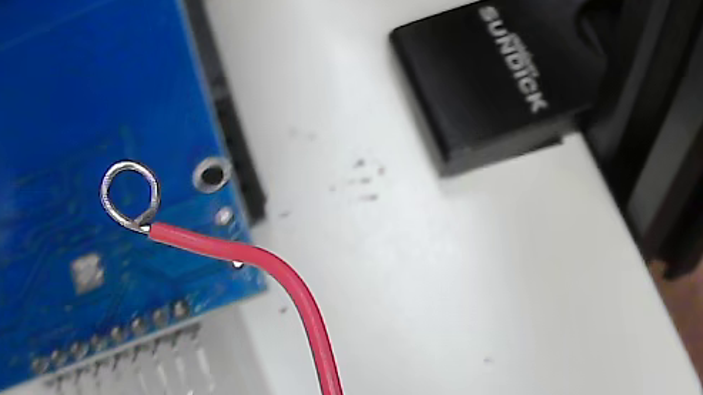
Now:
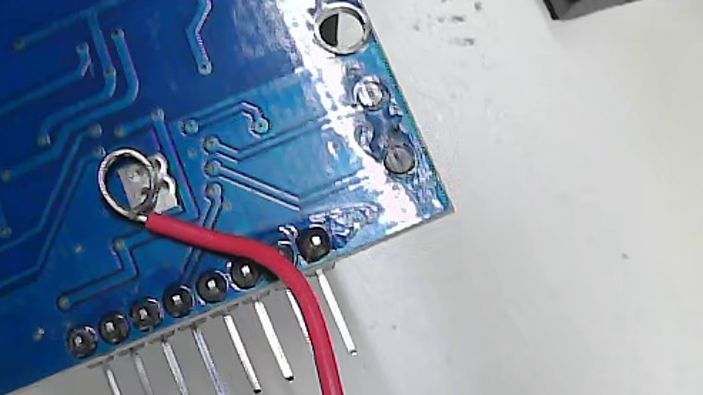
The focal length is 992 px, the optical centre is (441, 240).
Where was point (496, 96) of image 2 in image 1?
[391, 239]
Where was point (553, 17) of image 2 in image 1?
[441, 177]
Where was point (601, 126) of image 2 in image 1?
[475, 259]
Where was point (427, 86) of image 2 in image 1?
[338, 232]
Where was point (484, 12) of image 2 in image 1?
[386, 175]
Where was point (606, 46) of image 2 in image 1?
[484, 197]
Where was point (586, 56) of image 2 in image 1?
[466, 205]
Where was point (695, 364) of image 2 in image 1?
out of view
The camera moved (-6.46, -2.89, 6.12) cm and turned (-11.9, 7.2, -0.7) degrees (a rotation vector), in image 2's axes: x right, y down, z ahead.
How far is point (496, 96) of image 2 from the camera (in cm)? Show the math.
In image 1: (391, 239)
Lens distortion: small
Without the rotation = (391, 239) rotated by (11.9, -7.2, 0.7) degrees = (263, 27)
Parallax in x = 263 - 496 = -233 px
Pixels from centre = 263 - 441 = -178 px
Depth = (focal length * move right - pixels from centre * move ahead) / parallax = (992 * (-6.46) - (-178) * 6.12) / (-233) = (-6408.32 - (-1089.36)) / (-233) = -5318.96 / (-233) = 22.8 cm
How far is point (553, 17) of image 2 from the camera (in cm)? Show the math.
In image 1: (441, 177)
Lens distortion: too large to triangulate
Depth by eye: about 23.2 cm
